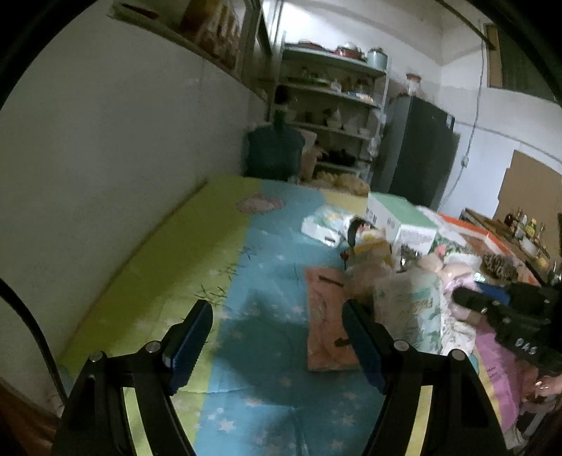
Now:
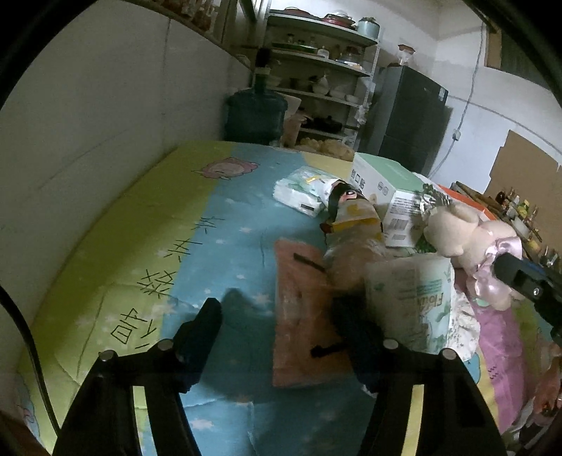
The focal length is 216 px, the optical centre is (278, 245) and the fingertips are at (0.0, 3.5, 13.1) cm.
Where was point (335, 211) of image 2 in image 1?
[353, 243]
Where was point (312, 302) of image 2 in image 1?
[334, 308]
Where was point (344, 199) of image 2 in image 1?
[360, 230]
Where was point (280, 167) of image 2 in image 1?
[304, 205]
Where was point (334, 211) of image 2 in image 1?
[352, 243]
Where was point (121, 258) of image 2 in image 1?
[175, 275]
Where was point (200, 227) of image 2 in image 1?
[243, 254]
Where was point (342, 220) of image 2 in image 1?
[359, 245]
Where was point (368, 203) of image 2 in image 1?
[380, 233]
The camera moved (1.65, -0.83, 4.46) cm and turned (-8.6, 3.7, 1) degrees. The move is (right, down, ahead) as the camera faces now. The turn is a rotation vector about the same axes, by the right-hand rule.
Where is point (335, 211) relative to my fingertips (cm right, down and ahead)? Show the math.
Match in image 1: (353, 243)
Lens distortion: small
Without the rotation = (353, 243) rotated by (8.6, -3.7, -1) degrees = (338, 209)
Disparity in x = 338 - 335 = 3 px, too small to triangulate
Estimated depth ~ 17.7 cm
Right of the camera ~ 4.8 cm
Down from the camera ~ -2.9 cm
From the fingertips = (right, down, depth) - fingertips = (4.8, -2.9, 17.7) - (0.0, 3.5, 13.1) = (4.8, -6.4, 4.6) cm
If I closed now, would that point be between the fingertips? no
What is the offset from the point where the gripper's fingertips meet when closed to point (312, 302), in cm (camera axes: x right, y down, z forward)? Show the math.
Match in image 1: (334, 308)
Lens distortion: too large to triangulate
Estimated depth ~ 11.6 cm
Right of the camera ~ 1.9 cm
Down from the camera ~ 3.2 cm
From the fingertips = (right, down, depth) - fingertips = (1.9, 3.2, 11.6) - (0.0, 3.5, 13.1) = (1.9, -0.3, -1.5) cm
If I closed now, would that point be between the fingertips? yes
